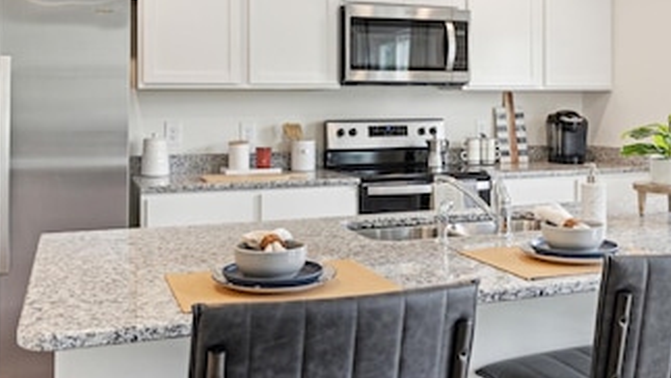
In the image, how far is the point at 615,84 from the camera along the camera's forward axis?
4683 mm

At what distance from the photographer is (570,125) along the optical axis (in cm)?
460

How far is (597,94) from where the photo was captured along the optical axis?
4871 mm

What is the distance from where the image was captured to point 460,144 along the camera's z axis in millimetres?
4722

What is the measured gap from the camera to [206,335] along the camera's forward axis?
1118mm

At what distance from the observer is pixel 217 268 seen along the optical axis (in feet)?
5.51

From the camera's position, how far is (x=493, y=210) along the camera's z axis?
7.22 feet

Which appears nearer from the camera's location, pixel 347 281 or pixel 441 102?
pixel 347 281

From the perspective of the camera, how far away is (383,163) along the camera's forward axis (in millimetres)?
4473

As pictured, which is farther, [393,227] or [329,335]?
[393,227]

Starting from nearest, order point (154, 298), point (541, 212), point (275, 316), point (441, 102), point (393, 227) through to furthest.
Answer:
point (275, 316)
point (154, 298)
point (541, 212)
point (393, 227)
point (441, 102)

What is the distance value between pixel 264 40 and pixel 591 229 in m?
2.55

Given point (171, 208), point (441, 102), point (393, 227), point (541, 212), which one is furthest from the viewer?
point (441, 102)

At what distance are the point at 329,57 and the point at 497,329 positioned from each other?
8.31 ft

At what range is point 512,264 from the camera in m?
1.73

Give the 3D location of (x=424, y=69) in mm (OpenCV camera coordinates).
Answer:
(515, -686, 4218)

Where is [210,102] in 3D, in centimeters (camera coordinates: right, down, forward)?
(-69, -49, 420)

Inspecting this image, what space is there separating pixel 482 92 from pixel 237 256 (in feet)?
11.4

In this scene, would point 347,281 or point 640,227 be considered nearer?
point 347,281

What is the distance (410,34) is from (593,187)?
2.23m

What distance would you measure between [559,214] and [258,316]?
1040 millimetres

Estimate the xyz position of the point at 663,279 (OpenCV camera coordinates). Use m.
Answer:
(0.61, 0.17, 1.36)

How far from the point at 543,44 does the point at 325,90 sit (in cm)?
140
